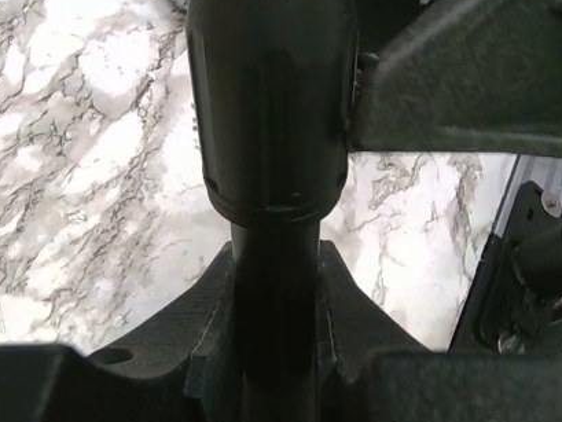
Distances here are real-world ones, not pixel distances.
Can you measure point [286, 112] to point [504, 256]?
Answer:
46.3 cm
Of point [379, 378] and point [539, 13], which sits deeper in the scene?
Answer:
point [539, 13]
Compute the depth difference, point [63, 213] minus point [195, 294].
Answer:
22.8 cm
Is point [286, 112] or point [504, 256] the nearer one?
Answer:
point [286, 112]
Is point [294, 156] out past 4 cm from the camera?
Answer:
yes
